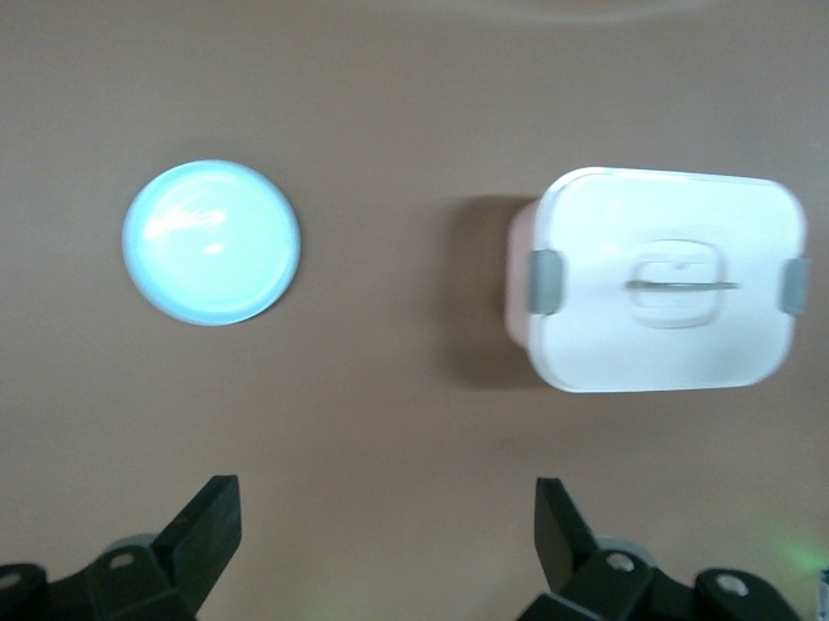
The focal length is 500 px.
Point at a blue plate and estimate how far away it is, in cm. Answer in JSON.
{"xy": [211, 232], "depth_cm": 57.8}
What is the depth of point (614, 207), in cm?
51.6
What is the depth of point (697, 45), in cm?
67.8
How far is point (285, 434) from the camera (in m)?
0.63
